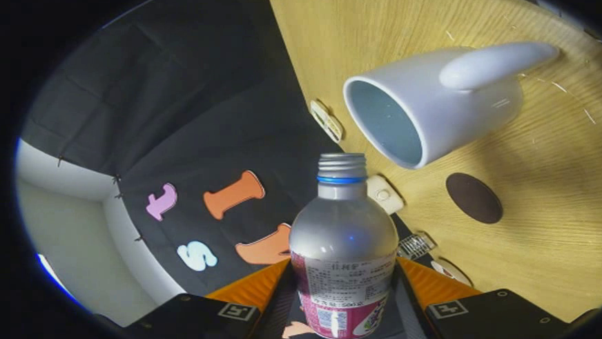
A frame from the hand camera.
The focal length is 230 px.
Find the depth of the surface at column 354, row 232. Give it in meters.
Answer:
It's roughly 0.103 m from the lens.
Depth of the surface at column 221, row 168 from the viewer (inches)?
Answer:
Its depth is about 42.5 in.
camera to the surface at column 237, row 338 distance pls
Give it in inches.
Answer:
The surface at column 237, row 338 sits about 2.1 in away.
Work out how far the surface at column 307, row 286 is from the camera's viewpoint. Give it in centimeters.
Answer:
About 11.2 cm from the camera.
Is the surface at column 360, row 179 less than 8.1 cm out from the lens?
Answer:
no
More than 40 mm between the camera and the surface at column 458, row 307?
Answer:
yes
